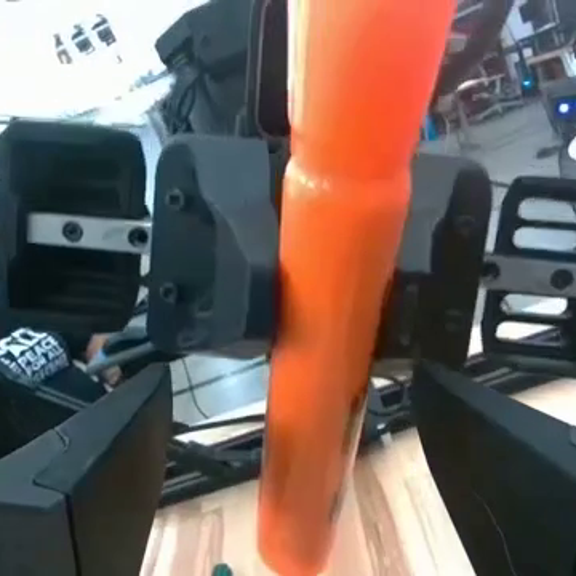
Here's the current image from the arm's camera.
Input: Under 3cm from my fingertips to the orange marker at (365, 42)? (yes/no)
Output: No.
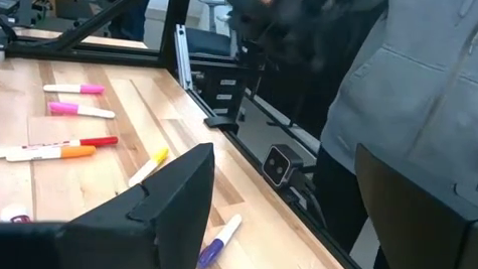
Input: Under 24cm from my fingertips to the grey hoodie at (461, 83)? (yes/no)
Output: No.
